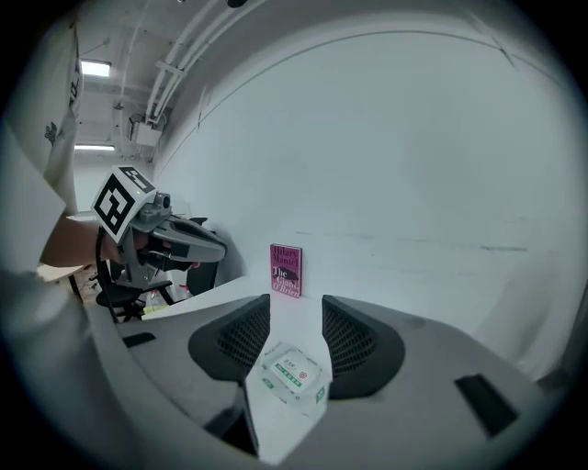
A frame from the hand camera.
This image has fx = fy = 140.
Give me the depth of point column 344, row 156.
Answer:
About 0.471 meters from the camera.
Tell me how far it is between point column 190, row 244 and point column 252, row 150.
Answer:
Looks like 0.746 meters.
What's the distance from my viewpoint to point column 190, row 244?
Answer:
0.150 meters or so.
